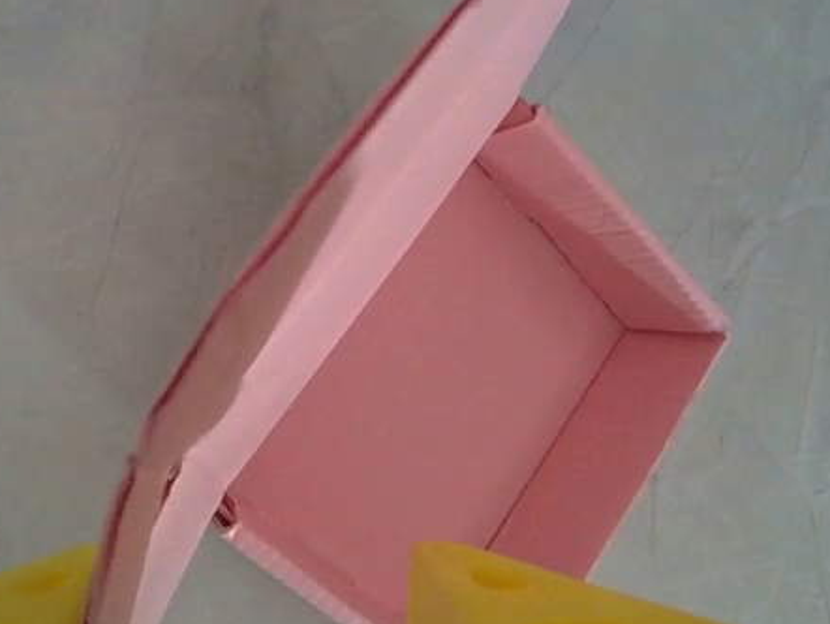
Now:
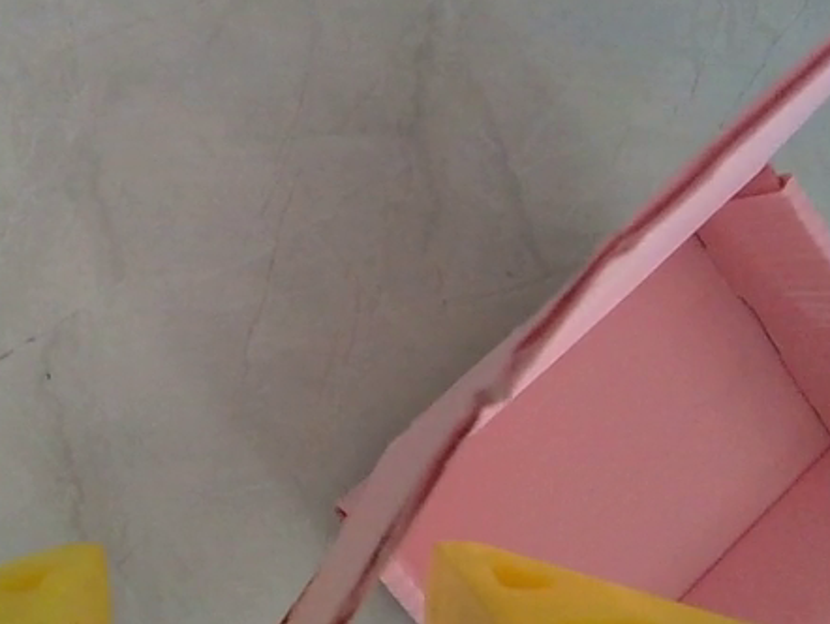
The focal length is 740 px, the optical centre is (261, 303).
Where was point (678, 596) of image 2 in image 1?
[512, 524]
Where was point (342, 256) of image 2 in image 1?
[188, 216]
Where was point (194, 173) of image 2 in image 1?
[37, 139]
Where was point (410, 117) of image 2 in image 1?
[255, 80]
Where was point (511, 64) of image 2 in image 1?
[355, 28]
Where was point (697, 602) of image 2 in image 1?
[528, 528]
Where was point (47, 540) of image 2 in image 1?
out of view
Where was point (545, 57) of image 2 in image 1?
[388, 20]
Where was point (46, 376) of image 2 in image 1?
out of view
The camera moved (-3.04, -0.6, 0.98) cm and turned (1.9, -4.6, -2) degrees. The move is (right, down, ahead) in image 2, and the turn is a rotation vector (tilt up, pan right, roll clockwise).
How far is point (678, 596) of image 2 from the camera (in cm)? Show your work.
Same point in image 1: (512, 524)
Lens distortion: small
Without the rotation = (512, 524) rotated by (-1.9, 4.6, 2) degrees = (575, 568)
Shift in x = 575 − 678 = -103 px
Pixels from centre = 575 − 261 = 314 px
Depth = (focal length × move right − pixels from centre × move ahead) / shift = (740 × (-3.04) − 314 × 0.98) / (-103) = (-2249.6 − 307.72) / (-103) = -2557.32 / (-103) = 24.8 cm
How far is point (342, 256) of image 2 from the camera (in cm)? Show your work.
Same point in image 1: (188, 216)
Lens distortion: small
Without the rotation = (188, 216) rotated by (-1.9, 4.6, 2) degrees = (250, 240)
Shift in x = 250 − 342 = -92 px
Pixels from centre = 250 − 261 = -11 px
Depth = (focal length × move right − pixels from centre × move ahead) / shift = (740 × (-3.04) − (-11) × 0.98) / (-92) = (-2249.6 − (-10.78)) / (-92) = -2238.82 / (-92) = 24.3 cm
